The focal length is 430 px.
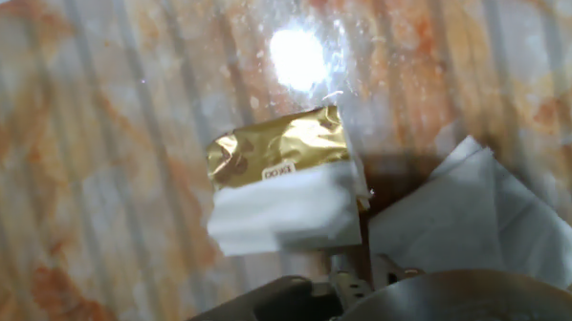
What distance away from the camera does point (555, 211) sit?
0.388 metres

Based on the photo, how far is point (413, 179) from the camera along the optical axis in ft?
1.295

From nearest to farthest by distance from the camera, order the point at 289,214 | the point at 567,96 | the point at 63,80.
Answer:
the point at 289,214 → the point at 567,96 → the point at 63,80

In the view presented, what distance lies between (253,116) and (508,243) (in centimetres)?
25.9

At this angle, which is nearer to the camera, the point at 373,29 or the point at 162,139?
the point at 373,29

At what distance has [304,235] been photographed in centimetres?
33.5

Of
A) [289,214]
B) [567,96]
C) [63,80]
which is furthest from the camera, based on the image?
[63,80]

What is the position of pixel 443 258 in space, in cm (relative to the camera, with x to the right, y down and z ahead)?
(14.5, 9.1, 39.9)

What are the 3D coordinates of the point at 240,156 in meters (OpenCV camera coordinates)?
(-0.037, -0.004, 0.354)

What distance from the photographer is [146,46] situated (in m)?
0.402

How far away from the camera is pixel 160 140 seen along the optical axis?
1.347 feet

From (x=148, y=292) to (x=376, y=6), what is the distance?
345mm

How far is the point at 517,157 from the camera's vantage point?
38.5 centimetres

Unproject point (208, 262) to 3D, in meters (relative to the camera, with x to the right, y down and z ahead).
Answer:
(-0.076, 0.099, 0.420)

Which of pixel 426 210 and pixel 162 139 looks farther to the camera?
pixel 162 139

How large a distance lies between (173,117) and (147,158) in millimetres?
46

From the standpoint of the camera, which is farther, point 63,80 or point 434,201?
point 63,80

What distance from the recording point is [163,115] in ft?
1.336

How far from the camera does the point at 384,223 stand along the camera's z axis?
1.247 feet

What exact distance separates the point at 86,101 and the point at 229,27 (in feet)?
0.502

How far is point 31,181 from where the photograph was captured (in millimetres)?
425

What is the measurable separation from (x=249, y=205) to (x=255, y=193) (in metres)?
0.011

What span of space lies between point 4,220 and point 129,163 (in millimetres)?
143
